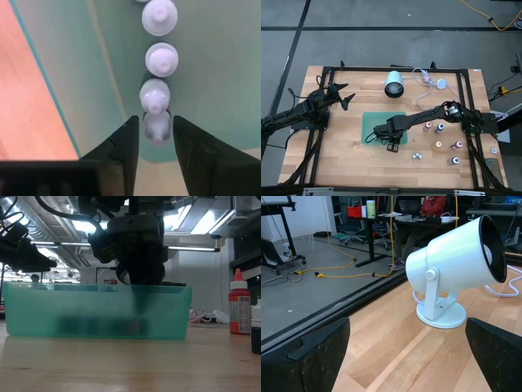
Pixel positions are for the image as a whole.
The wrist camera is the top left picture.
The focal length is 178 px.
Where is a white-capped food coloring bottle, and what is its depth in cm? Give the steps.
Position in the image: (156, 125)
Endpoints: (156, 115), (159, 142)
Size in pixels = √((159 − 156)² + (142 − 115)²) = 27 px
Real size ≈ 1.6 cm
Depth = focal length × real size / size in pixels = 178 × 1.6 / 27 = 10.5 cm
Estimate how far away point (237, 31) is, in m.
0.115
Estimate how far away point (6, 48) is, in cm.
13.2
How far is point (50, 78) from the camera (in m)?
0.138
